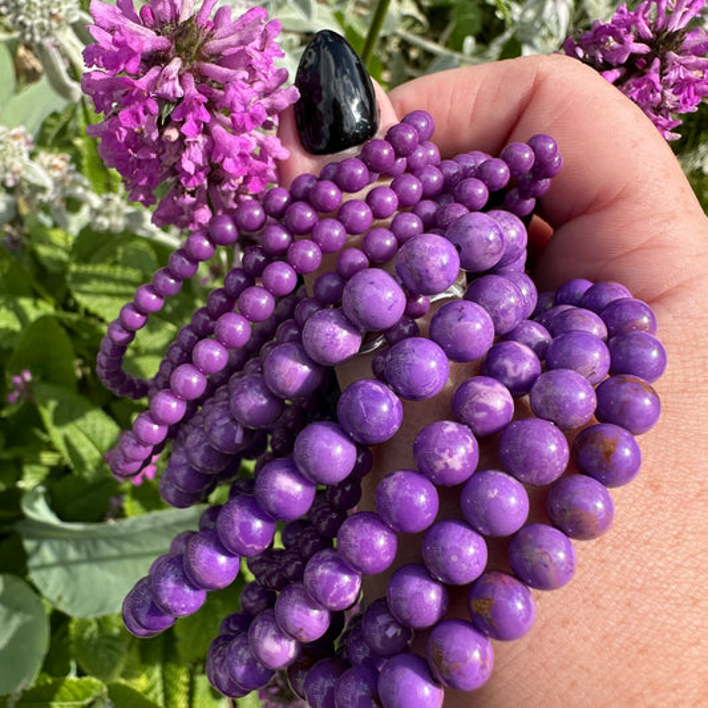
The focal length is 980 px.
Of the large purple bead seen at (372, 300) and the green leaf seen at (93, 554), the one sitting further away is the green leaf.
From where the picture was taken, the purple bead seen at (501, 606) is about 137 millimeters away.
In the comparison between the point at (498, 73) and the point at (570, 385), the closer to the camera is the point at (570, 385).
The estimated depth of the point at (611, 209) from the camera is 179 millimeters.
